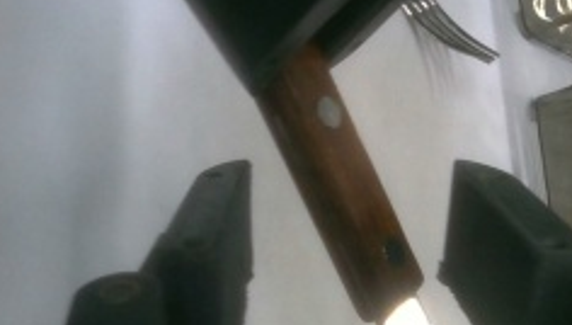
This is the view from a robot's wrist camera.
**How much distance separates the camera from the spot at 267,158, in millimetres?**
166 mm

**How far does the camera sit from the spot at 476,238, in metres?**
0.087 m

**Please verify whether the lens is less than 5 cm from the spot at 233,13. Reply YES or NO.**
NO

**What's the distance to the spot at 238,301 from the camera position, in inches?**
3.2 in

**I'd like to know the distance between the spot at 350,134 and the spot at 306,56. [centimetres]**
1.6 cm

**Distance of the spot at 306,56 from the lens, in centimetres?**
9.5 cm

